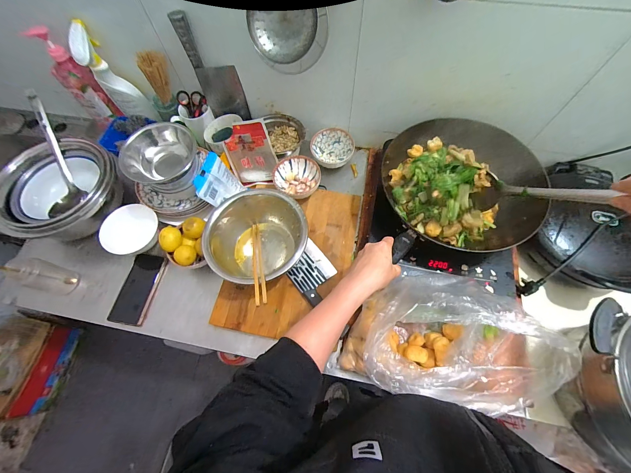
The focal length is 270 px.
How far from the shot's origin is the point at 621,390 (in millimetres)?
407

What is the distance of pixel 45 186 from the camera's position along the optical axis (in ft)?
2.187

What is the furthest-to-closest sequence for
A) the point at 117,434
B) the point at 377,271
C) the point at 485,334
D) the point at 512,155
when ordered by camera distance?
the point at 117,434 > the point at 512,155 > the point at 485,334 > the point at 377,271

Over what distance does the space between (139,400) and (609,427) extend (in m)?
1.622

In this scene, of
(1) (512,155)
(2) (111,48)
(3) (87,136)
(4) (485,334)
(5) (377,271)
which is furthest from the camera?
(3) (87,136)

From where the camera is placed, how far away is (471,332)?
482 millimetres

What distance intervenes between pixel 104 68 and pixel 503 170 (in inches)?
36.77

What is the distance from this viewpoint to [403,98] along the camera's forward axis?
642mm

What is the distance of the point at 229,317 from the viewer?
1.933 ft

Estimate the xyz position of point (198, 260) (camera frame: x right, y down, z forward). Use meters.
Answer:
(-0.280, 0.058, 0.656)

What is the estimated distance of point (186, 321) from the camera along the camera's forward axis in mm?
625

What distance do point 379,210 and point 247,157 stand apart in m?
0.349

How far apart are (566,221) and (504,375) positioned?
415 millimetres

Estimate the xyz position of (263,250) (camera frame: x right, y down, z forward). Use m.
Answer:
(-0.123, 0.034, 0.654)

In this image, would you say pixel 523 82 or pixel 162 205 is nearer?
pixel 523 82

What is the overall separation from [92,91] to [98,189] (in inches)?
11.24

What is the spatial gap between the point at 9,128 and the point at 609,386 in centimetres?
160.2

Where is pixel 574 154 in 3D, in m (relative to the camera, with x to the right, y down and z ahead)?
(0.652, -0.206, 0.690)

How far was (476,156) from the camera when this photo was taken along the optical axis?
61.9 cm

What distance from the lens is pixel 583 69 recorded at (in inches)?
20.31

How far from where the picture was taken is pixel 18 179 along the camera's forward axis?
62.7cm

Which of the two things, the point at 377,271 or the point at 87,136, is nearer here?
the point at 377,271

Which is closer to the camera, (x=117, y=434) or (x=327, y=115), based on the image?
(x=327, y=115)
